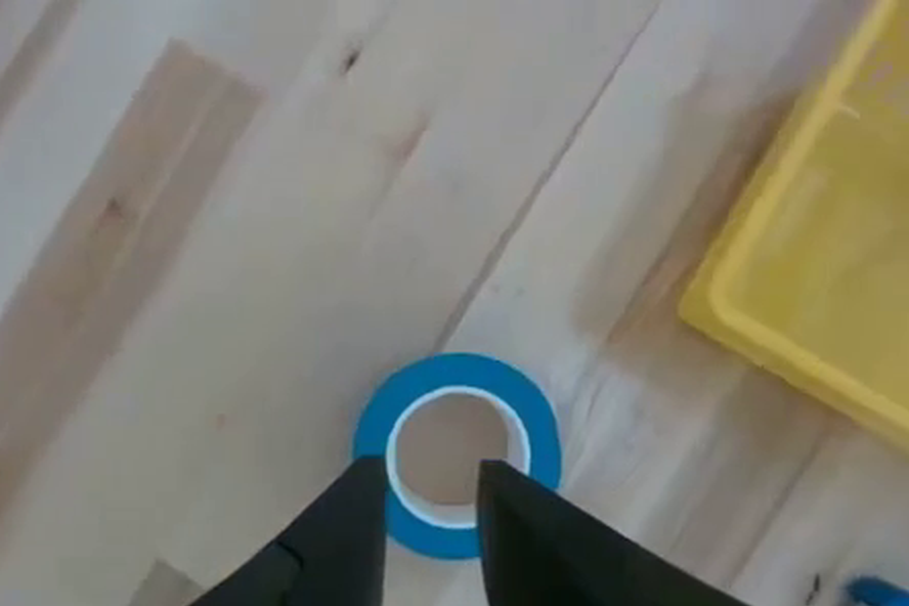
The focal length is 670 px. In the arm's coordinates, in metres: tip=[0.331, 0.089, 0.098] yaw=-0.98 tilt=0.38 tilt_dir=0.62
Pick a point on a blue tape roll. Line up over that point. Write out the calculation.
Blue tape roll: pixel (435, 529)
Going straight down, the gripper lands at: (405, 437)
Gap right in the image ≈ 0.008 m
Gap up in the image ≈ -0.024 m
Image right, in the arm's axes = (cos(yaw), sin(yaw)) = (cos(-0.98), sin(-0.98)) = (0.557, -0.830)
Image up, in the arm's axes = (-sin(yaw), cos(yaw)) = (0.830, 0.557)
Move = gap right * image right + gap up * image up = 0.008 * (0.557, -0.830) + (-0.024) * (0.830, 0.557) = (-0.015, -0.020) m
Target = tip + move = (0.331, 0.089) + (-0.015, -0.020) = (0.316, 0.069) m
Length of the move = sqrt((-0.015)^2 + (-0.020)^2) = 0.025 m
Already lined up (within 0.02 m)? 0.025 >= 0.02, so no
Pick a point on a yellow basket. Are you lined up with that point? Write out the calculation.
Yellow basket: pixel (856, 285)
Going straight down, the gripper lands at: (405, 437)
Gap right in the image ≈ 0.148 m
Gap up in the image ≈ 0.049 m
Image right, in the arm's axes = (cos(yaw), sin(yaw)) = (cos(-0.98), sin(-0.98)) = (0.557, -0.830)
Image up, in the arm's axes = (-sin(yaw), cos(yaw)) = (0.830, 0.557)
Move = gap right * image right + gap up * image up = 0.148 * (0.557, -0.830) + 0.049 * (0.830, 0.557) = (0.123, -0.096) m
Target = tip + move = (0.331, 0.089) + (0.123, -0.096) = (0.454, -0.007) m
Length of the move = sqrt(0.123^2 + (-0.096)^2) = 0.156 m
Lined up (within 0.02 m)? 0.156 >= 0.02, so no
